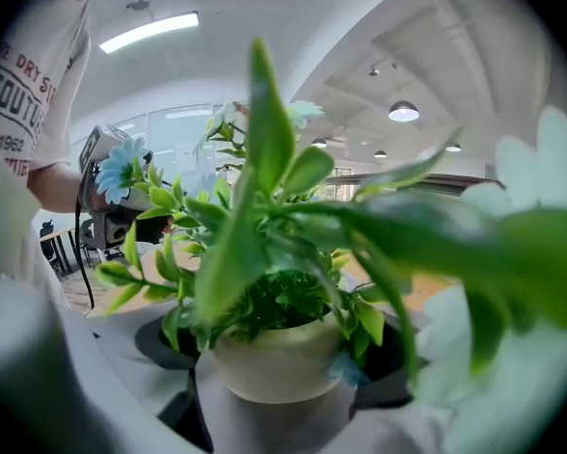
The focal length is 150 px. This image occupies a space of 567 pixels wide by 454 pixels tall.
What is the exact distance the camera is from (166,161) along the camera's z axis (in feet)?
5.862

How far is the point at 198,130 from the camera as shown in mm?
1845

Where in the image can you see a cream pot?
(275, 359)

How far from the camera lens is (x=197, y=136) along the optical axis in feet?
6.106

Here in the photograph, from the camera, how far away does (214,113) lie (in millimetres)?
1859

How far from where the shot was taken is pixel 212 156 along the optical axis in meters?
2.025

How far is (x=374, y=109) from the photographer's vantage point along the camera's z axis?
11.147ft

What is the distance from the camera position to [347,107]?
3549 millimetres

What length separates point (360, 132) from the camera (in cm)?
478.1
